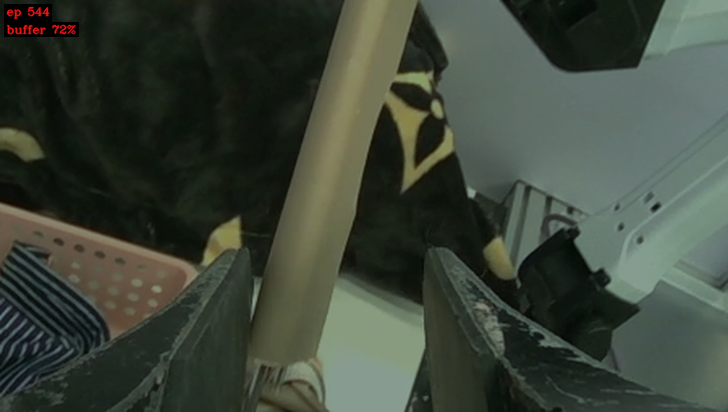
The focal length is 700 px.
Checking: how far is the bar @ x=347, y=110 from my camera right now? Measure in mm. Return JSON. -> {"answer_mm": 150}
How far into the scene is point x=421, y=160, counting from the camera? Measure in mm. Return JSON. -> {"answer_mm": 583}
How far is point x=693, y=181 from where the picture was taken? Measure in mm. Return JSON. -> {"answer_mm": 508}
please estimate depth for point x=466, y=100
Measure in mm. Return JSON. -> {"answer_mm": 861}
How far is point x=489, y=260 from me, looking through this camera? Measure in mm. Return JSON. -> {"answer_mm": 621}
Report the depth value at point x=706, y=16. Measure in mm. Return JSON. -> {"answer_mm": 371}
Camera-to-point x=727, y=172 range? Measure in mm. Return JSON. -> {"answer_mm": 494}
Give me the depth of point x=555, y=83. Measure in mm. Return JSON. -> {"answer_mm": 819}
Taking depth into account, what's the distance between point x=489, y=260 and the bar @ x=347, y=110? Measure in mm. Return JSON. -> {"answer_mm": 489}
